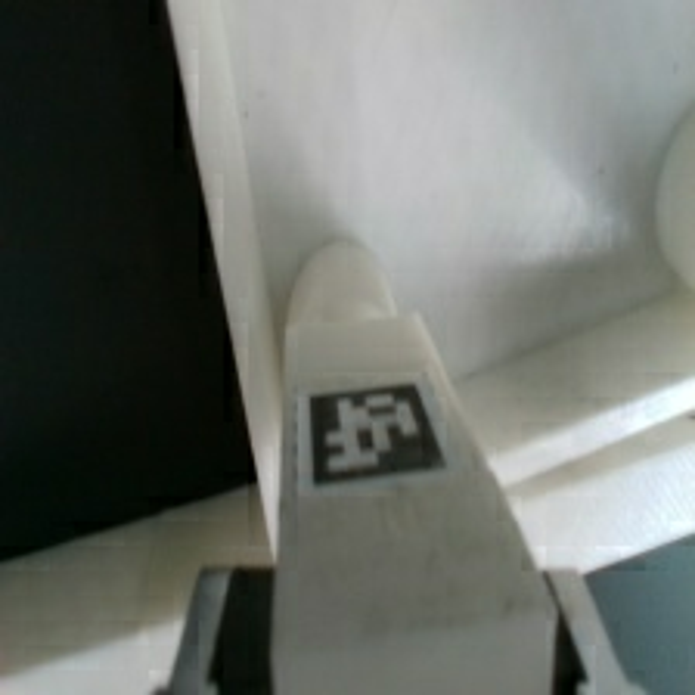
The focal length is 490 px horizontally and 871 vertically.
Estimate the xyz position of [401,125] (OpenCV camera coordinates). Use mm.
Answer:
(13, -33, 132)

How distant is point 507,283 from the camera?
0.488 ft

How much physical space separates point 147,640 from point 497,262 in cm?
11.5

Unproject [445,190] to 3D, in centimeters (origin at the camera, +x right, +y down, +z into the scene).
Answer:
(2.6, -2.4, 13.9)

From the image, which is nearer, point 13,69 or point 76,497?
point 13,69

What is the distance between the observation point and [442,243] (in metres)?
0.143

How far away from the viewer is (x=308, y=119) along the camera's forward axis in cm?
12.8

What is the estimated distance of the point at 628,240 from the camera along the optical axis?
0.151m

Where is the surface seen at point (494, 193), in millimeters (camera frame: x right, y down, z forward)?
(41, -24, 141)

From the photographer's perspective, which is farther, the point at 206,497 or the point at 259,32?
the point at 206,497

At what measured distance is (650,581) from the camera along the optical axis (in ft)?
0.642

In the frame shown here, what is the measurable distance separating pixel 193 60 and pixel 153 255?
0.152ft

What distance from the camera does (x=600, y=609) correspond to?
19.5 cm

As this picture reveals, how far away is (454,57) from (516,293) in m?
0.046

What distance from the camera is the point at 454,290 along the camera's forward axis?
14.7 centimetres

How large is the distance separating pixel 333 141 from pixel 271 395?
0.137 ft

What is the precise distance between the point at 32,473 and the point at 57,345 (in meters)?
0.026

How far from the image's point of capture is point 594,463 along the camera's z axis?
138mm

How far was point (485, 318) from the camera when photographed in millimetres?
151

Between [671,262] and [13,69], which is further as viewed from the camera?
[671,262]

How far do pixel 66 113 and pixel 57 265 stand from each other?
0.024 m
